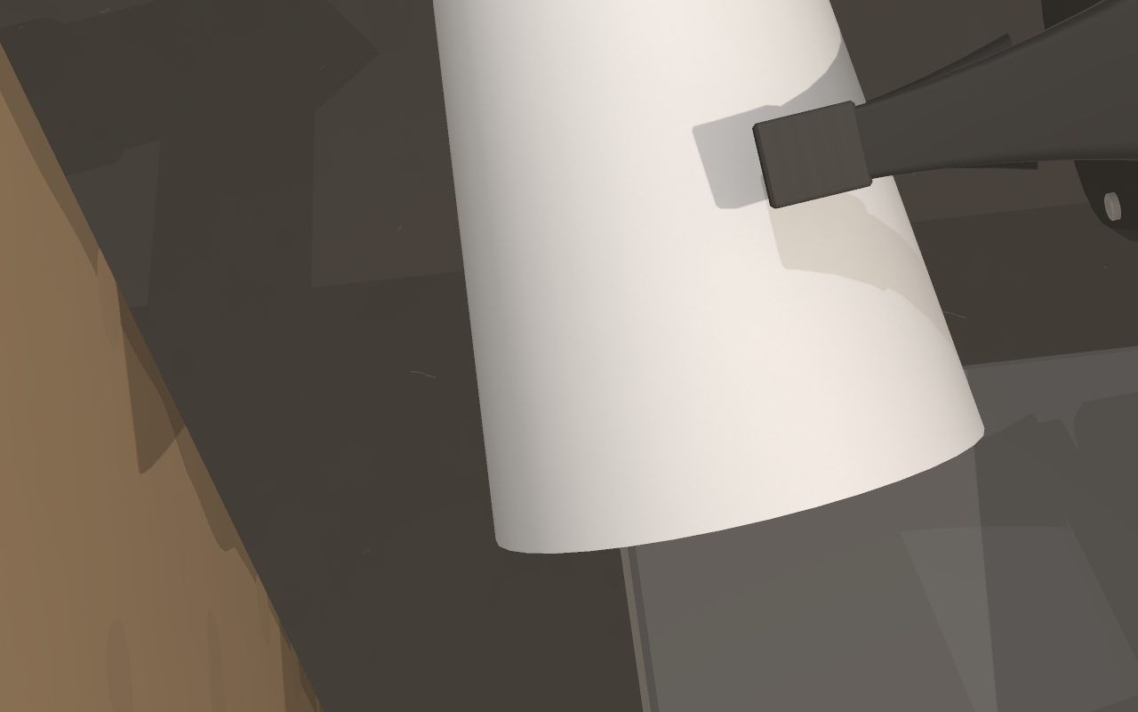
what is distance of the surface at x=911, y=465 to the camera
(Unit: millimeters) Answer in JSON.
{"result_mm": 305}
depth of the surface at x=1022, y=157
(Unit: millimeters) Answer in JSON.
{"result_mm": 284}
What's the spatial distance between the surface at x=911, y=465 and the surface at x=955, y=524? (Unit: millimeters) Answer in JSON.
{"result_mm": 229}
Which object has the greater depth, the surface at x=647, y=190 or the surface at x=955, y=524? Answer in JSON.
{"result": "surface at x=955, y=524"}
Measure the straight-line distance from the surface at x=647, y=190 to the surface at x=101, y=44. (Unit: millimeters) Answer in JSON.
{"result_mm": 1153}
